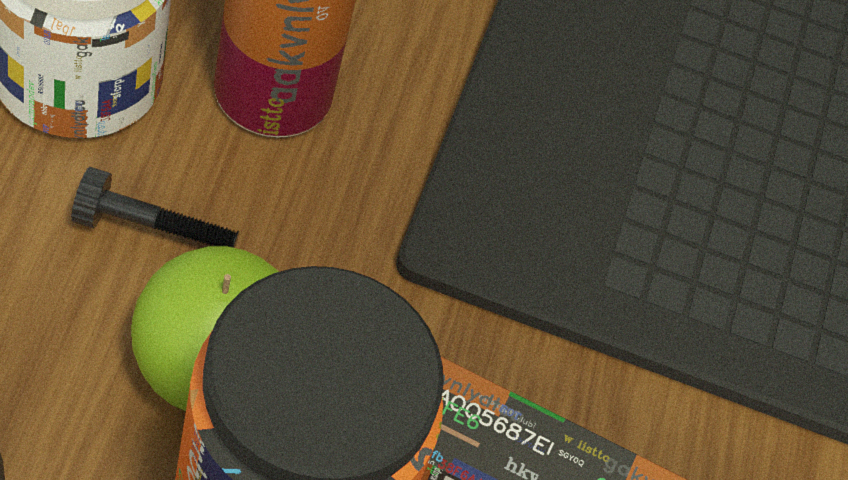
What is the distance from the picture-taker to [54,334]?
710 millimetres

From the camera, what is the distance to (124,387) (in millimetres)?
703

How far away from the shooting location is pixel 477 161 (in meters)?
0.779

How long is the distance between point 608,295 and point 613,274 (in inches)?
0.41

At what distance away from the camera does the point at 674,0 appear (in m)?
0.853

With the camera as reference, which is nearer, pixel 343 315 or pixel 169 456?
pixel 343 315

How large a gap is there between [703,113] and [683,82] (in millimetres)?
19

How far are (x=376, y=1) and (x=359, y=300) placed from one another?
296 millimetres

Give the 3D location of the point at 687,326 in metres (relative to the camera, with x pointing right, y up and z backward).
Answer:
(0.111, -0.037, -0.753)

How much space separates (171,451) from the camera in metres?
0.692

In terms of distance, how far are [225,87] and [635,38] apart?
0.199m

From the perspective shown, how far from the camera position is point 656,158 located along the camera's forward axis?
2.620 feet

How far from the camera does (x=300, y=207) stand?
764 millimetres

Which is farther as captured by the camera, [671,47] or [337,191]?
[671,47]

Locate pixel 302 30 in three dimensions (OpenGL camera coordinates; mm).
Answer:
(-49, 84, -716)

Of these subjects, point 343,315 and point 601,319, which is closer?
point 343,315

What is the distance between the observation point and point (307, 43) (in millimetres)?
724
